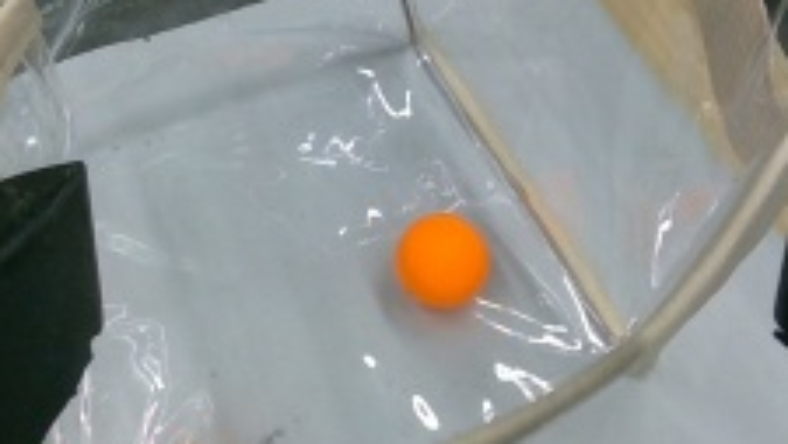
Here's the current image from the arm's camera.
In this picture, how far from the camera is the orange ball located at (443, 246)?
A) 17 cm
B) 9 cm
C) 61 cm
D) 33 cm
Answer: D
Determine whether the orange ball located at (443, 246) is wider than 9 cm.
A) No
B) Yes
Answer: A
